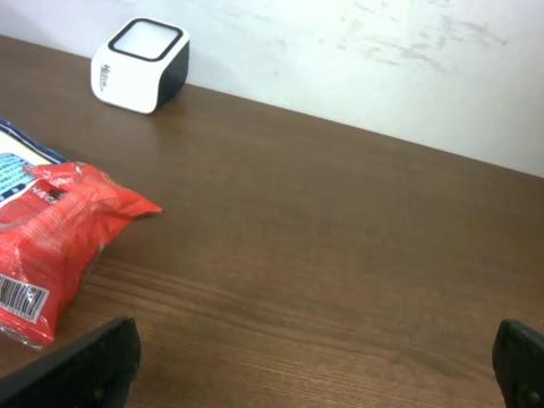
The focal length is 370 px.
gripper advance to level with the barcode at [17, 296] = 10cm
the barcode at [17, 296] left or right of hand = left
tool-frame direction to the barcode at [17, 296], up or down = down
